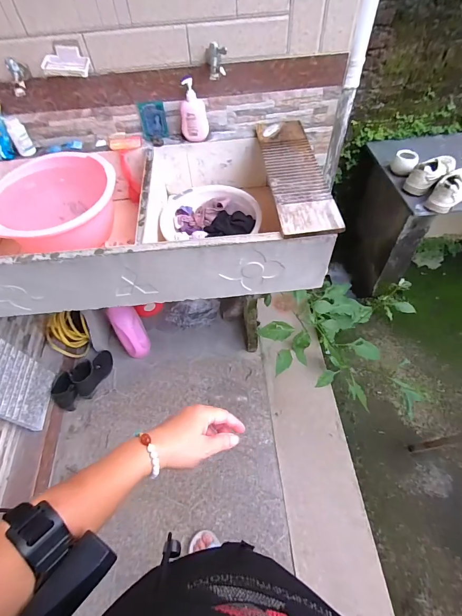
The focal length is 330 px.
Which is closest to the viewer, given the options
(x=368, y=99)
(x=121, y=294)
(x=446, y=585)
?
(x=121, y=294)

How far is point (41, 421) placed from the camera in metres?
1.30

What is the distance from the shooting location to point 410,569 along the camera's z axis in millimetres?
1156

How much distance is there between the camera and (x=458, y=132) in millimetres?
1579

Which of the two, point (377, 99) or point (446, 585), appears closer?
point (446, 585)

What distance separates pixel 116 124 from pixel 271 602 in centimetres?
136.2

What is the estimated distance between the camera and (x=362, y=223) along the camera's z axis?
71.49 inches

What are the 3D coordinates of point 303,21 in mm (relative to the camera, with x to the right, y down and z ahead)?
(218, -862, 980)

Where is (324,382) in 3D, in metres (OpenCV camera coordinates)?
(0.325, 0.257, 1.131)

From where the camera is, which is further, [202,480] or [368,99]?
[368,99]

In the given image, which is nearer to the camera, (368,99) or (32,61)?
(32,61)

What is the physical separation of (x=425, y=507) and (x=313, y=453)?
470mm

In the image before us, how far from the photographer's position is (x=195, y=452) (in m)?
0.39

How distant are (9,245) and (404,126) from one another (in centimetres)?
178.7

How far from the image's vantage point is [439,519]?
1.24 m

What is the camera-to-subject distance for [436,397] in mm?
1530

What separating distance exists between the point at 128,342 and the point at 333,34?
53.58 inches

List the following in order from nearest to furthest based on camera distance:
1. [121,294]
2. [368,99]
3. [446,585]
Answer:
[121,294], [446,585], [368,99]

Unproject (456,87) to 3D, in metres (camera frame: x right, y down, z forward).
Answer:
(0.985, -0.962, 1.420)

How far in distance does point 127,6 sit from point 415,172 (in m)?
1.12

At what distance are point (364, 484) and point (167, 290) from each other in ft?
3.59

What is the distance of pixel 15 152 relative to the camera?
1180 millimetres

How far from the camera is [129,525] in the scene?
46.62 inches
